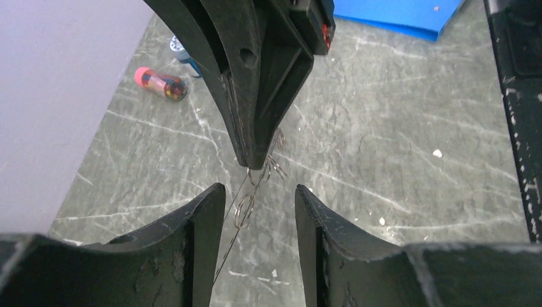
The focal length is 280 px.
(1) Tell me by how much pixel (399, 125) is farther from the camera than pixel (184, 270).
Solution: ~280 millimeters
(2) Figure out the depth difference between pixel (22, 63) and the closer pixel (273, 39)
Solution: ~322 millimeters
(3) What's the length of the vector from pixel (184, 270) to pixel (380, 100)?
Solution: ~371 millimeters
